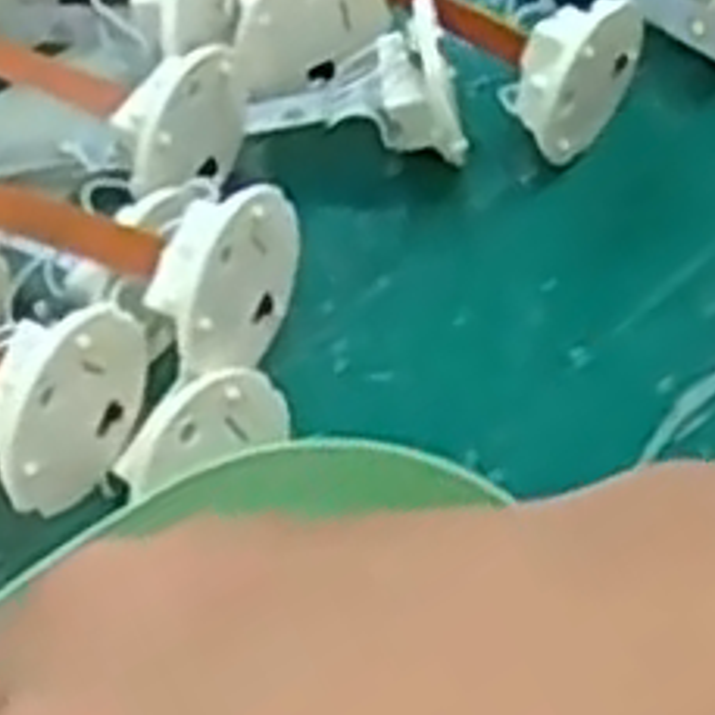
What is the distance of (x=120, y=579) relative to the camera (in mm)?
250

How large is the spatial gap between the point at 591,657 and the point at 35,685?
74mm

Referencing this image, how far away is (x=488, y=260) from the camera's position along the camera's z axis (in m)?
0.390

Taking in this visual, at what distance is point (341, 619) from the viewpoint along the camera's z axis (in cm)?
23.7

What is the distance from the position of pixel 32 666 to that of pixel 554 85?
7.47 inches

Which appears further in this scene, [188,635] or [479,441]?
[479,441]

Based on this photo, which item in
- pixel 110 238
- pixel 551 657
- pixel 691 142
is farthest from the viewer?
pixel 691 142

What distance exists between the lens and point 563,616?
234 millimetres

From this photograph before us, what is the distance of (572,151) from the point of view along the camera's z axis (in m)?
0.393

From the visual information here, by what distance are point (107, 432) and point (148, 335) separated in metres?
0.020

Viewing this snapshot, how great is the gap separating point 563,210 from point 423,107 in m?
0.041

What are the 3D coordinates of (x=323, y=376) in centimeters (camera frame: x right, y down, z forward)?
(-0.7, 0.4, 37.2)

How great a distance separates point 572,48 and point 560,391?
0.074 m

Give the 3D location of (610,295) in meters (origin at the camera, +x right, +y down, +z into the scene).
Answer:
(0.055, -0.014, 0.381)

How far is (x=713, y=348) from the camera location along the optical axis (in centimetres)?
37.2

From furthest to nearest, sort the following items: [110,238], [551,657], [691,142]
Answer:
[691,142]
[110,238]
[551,657]

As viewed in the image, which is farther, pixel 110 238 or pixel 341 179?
pixel 341 179

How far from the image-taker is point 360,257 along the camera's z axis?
39.4 cm

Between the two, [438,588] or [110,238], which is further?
[110,238]

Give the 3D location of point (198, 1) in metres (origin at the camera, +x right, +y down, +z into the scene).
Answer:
(-0.036, -0.080, 0.398)

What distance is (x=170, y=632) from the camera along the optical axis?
9.34 inches

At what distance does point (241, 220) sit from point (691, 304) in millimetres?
107

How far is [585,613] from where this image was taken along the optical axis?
0.234 metres
